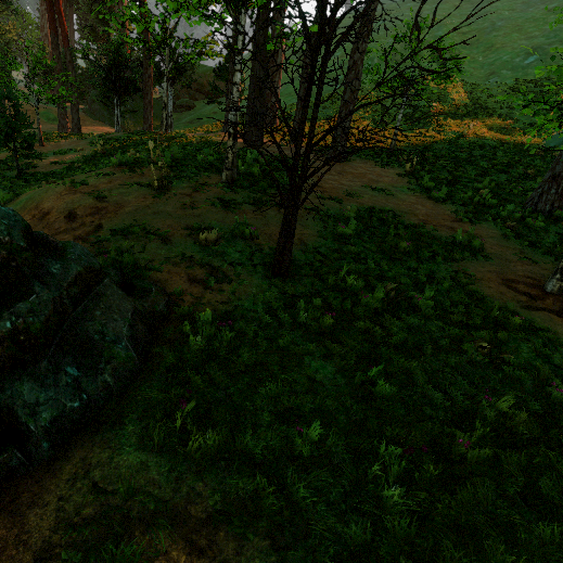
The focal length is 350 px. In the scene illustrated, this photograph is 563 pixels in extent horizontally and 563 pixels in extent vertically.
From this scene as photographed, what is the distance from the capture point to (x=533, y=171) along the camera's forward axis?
1426 cm

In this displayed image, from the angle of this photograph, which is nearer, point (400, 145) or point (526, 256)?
point (526, 256)

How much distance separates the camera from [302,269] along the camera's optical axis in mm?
6336

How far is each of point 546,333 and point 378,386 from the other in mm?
3466

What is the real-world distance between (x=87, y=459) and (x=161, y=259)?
3720 millimetres

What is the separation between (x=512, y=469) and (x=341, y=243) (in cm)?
501

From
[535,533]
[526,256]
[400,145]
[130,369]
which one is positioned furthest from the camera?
[400,145]

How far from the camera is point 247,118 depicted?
1748cm

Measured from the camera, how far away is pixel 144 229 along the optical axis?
23.0ft

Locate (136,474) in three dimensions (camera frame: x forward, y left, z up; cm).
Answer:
(287, 125, -166)

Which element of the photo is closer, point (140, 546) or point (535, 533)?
point (140, 546)

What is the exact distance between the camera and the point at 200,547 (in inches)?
98.9

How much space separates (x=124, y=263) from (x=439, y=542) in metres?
5.46

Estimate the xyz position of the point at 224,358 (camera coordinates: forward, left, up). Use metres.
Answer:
(4.23, 0.72, -0.96)

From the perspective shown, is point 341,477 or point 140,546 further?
point 341,477

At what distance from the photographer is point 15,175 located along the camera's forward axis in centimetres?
1593

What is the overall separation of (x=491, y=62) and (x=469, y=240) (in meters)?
36.4

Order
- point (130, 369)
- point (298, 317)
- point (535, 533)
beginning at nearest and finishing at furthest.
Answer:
point (535, 533)
point (130, 369)
point (298, 317)

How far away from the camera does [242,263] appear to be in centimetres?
632

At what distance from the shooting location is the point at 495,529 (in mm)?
2844

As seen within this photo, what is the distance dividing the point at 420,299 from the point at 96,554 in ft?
16.8

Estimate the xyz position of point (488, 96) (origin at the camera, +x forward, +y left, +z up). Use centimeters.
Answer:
(2976, -1685, 1508)

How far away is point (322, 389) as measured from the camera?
13.1ft
